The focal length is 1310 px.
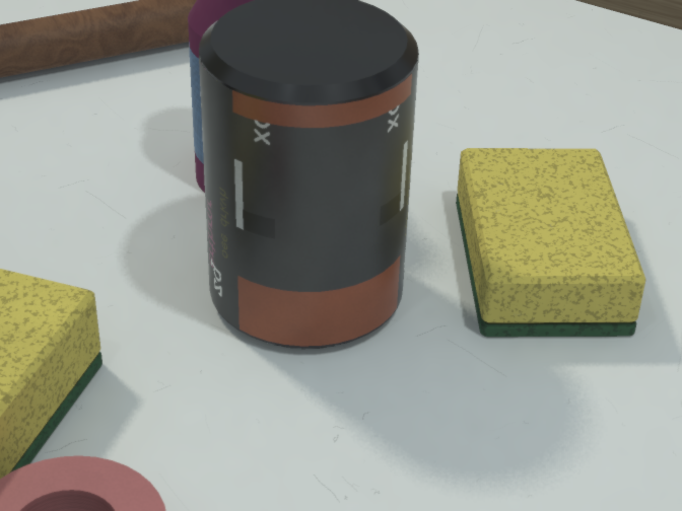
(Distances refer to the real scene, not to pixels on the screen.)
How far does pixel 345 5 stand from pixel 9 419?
18.1 centimetres

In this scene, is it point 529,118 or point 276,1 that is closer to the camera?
point 276,1

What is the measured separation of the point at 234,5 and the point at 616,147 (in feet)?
0.642

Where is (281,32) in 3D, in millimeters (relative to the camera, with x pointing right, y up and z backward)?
(-20, 75, -440)

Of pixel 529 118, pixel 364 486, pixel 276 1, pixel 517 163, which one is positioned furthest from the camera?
pixel 529 118

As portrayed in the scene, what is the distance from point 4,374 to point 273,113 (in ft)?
0.389

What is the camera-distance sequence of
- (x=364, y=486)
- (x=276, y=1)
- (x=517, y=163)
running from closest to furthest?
(x=364, y=486) → (x=276, y=1) → (x=517, y=163)

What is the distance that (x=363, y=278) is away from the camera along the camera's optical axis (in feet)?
1.513

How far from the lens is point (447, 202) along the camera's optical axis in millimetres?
556

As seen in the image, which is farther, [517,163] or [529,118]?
[529,118]

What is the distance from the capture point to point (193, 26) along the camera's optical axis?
0.515 metres

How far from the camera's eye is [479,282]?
48.7cm

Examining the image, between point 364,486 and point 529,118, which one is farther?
point 529,118

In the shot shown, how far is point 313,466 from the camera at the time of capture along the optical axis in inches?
16.98

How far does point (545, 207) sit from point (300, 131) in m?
0.129

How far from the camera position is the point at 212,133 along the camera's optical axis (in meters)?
0.439

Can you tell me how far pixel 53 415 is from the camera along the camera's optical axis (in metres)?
0.439

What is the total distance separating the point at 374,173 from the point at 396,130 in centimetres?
1.6

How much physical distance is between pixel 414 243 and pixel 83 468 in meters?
0.183

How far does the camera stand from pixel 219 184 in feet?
1.469

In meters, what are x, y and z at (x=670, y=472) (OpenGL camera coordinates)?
(0.109, -0.072, -0.433)

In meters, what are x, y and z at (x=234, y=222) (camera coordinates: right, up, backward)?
(-0.036, 0.011, -0.450)

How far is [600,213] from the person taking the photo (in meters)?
0.503
